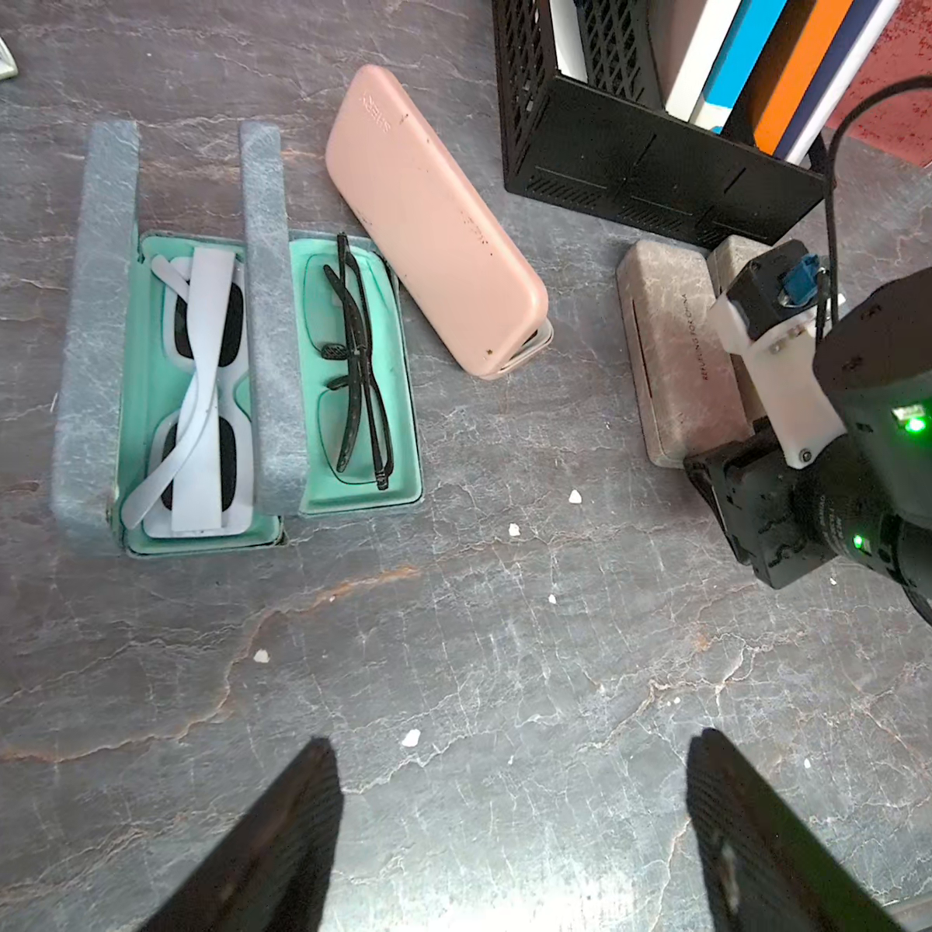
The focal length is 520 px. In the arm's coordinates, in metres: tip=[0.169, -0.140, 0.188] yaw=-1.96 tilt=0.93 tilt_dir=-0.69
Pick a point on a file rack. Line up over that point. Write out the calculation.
File rack: pixel (582, 146)
Where the gripper would land: (374, 720)
Gap right in the image ~ 0.103 m
Gap up in the image ~ 0.352 m
Image right, in the arm's axes = (cos(yaw), sin(yaw)) = (cos(-1.96), sin(-1.96)) = (-0.379, -0.925)
Image up, in the arm's axes = (-sin(yaw), cos(yaw)) = (0.925, -0.379)
Move = gap right * image right + gap up * image up = 0.103 * (-0.379, -0.925) + 0.352 * (0.925, -0.379) = (0.287, -0.229) m
Goal = tip + move = (0.169, -0.140) + (0.287, -0.229) = (0.456, -0.369) m
Distance to move = sqrt(0.287**2 + (-0.229)**2) = 0.367 m
Lined up to begin with (within 0.02 m)? 0.367 >= 0.02, so no
